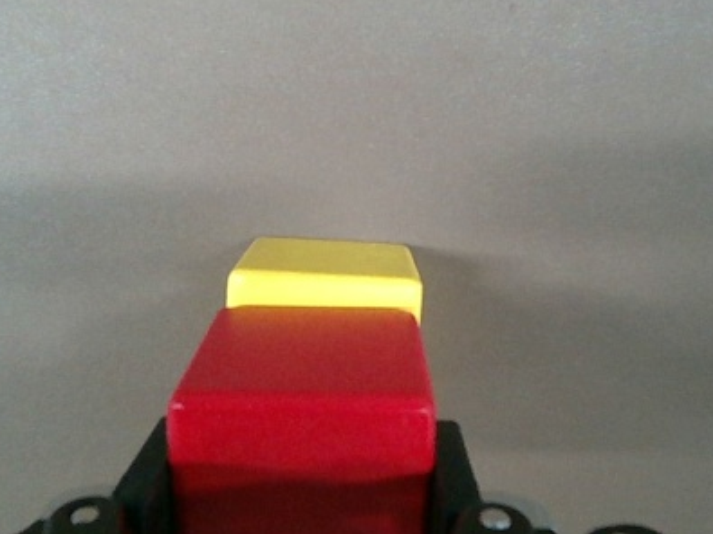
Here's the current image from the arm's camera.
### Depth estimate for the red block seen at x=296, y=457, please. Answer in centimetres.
14.0 cm

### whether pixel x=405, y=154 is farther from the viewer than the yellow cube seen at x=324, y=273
Yes

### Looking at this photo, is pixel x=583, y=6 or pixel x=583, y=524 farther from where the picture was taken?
Pixel x=583, y=524

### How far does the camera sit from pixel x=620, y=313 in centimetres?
23.2 cm

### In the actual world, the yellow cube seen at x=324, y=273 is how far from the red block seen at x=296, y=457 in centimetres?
5.6 cm

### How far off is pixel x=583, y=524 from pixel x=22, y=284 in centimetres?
20.8 cm

